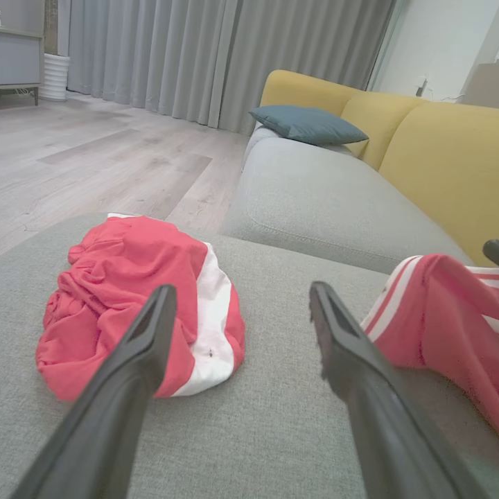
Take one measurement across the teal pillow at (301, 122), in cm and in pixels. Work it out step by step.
Actual span ≈ 63.8 cm
Opposite edges: (250, 110), (366, 139)
Span in the image = √((366 - 250)² + (139 - 110)²) = 120 px
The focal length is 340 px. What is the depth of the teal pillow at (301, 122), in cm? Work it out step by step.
Depth = focal length · actual span / span in the image = 340 · 63.8 / 120 = 180.8 cm
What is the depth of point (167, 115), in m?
3.595
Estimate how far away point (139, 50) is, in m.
3.341
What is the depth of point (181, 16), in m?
3.190
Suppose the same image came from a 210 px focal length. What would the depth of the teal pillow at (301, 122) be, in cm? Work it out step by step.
Depth = focal length · actual span / span in the image = 210 · 63.8 / 120 = 111.7 cm
